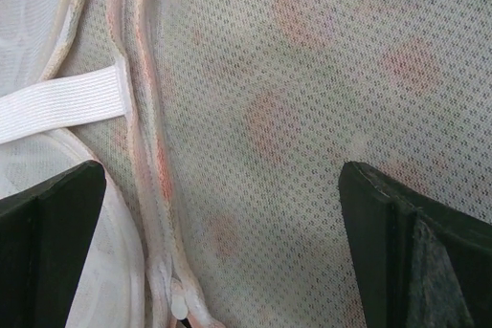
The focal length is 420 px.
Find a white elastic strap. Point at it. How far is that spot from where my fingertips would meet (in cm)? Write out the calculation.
Where the fingertips would meet: at (220, 169), depth ≈ 14.9 cm
White elastic strap: at (75, 100), depth ≈ 18.0 cm
Forward = object depth - fingertip depth = 18.0 - 14.9 = 3.1 cm
Right of the fingertips ≈ -6.5 cm
Down from the fingertips ≈ -2.6 cm
Straight-line distance = √(forward² + right² + down²) = √(3.1² + (-6.5)² + (-2.6)²) = 7.7 cm
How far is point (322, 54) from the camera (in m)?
0.160
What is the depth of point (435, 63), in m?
0.143
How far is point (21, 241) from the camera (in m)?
0.091
